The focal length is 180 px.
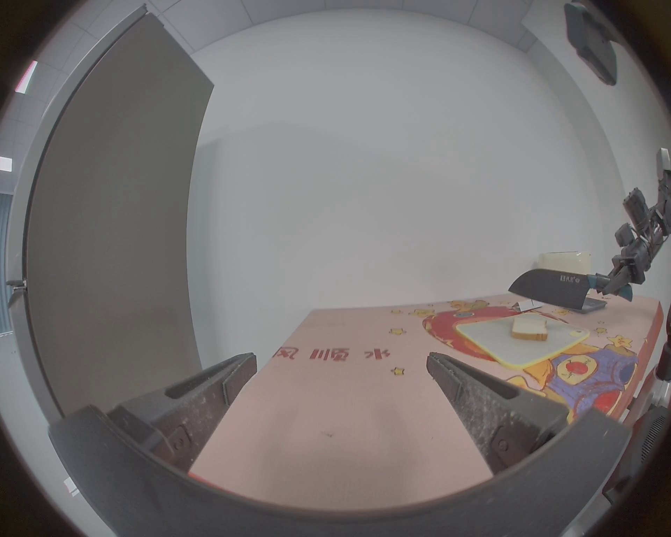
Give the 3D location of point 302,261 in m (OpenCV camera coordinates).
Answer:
(-0.100, -0.022, 0.502)

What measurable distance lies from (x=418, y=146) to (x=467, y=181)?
0.625 feet

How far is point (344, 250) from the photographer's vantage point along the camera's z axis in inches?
19.50

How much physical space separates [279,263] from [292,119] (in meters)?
0.459

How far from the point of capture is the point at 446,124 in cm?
44.7

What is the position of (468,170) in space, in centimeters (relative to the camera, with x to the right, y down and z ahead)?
(41.8, -31.7, 46.5)

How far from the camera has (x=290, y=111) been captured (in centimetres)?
46.7

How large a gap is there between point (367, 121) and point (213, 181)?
522 millimetres

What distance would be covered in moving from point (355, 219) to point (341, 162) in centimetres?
17.2

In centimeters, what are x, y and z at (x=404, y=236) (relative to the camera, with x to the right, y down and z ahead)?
(18.7, -9.3, 49.6)

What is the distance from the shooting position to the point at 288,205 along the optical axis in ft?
1.599

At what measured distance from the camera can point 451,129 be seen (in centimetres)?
44.9

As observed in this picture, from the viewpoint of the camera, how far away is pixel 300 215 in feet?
1.602

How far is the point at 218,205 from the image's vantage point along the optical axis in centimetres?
49.4

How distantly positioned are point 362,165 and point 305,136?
7.85 inches

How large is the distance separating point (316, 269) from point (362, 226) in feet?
0.574

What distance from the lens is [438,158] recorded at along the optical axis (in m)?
0.462

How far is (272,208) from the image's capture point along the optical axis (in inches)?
19.23
